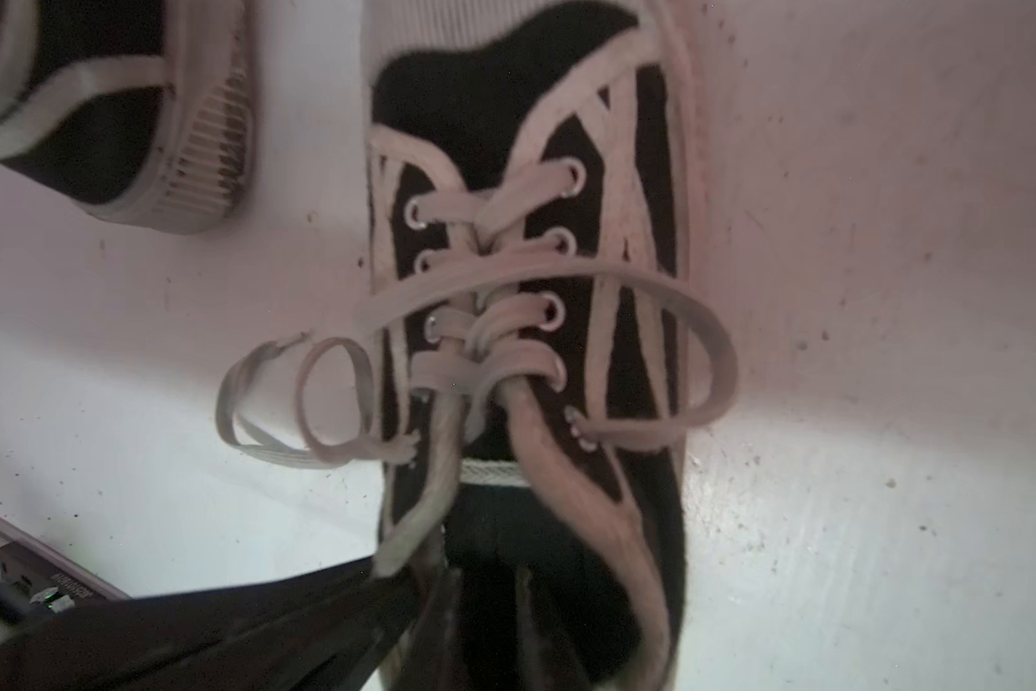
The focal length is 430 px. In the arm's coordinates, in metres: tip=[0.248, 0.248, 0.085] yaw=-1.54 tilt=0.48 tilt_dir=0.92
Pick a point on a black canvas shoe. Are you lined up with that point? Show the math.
Black canvas shoe: pixel (94, 85)
Where the gripper would land: (570, 455)
Offset right in the picture ≈ -0.144 m
Offset up in the picture ≈ 0.120 m
Picture right, in the arm's axes = (cos(yaw), sin(yaw)) = (cos(-1.54), sin(-1.54)) = (0.031, -1.000)
Picture up, in the arm's axes = (-sin(yaw), cos(yaw)) = (1.000, 0.031)
Move = offset right * picture right + offset up * picture up = -0.144 * (0.031, -1.000) + 0.120 * (1.000, 0.031) = (0.116, 0.148) m
Goal = tip + move = (0.248, 0.248) + (0.116, 0.148) = (0.364, 0.396) m
Length of the move = sqrt(0.116^2 + 0.148^2) = 0.188 m
Lined up (within 0.02 m)? 0.188 >= 0.02, so no
